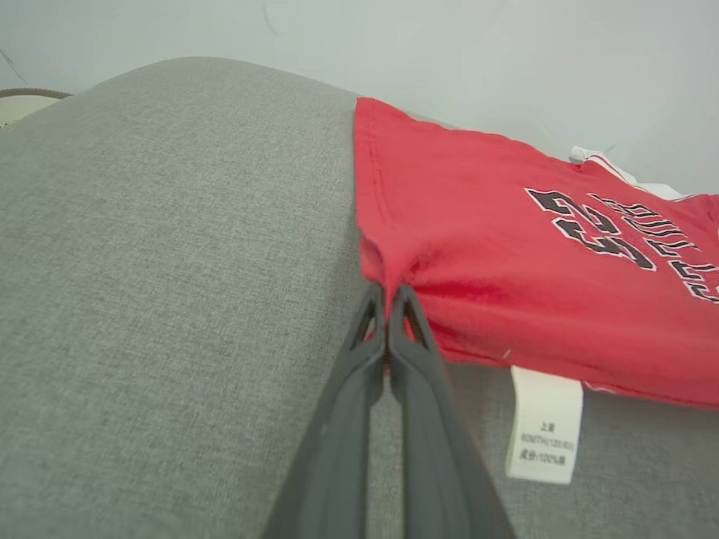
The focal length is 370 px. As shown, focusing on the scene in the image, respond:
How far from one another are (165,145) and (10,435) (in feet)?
0.585

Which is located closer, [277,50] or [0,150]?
[0,150]

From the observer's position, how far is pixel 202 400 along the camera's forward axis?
0.461ft

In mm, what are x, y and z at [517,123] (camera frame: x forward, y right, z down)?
(557, 249, -231)

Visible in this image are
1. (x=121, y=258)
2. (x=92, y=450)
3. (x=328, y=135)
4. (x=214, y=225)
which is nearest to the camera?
(x=92, y=450)

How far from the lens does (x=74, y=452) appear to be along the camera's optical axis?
12.4 cm

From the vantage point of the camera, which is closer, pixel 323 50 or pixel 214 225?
pixel 214 225

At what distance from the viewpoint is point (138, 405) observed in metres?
0.135

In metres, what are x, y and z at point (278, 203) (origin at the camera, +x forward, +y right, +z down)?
(0.215, -0.047, -0.038)

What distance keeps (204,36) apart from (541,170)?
52.7cm

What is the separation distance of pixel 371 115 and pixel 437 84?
284 millimetres

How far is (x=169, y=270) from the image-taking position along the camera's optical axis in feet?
0.561

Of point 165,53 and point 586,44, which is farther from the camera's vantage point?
point 165,53

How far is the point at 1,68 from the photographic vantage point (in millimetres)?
603

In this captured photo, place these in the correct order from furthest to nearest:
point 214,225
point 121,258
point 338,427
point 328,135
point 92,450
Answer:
point 328,135, point 214,225, point 121,258, point 92,450, point 338,427

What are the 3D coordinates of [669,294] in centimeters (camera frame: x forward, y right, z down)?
(19.6, 17.7, 1.5)

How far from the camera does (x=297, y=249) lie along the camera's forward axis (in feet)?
0.636

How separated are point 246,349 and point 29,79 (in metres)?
0.775

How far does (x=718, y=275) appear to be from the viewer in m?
0.232

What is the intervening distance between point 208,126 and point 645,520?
331 millimetres

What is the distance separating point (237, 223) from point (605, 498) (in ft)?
0.695

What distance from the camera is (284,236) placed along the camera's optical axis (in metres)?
0.198

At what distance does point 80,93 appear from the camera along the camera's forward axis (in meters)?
0.288
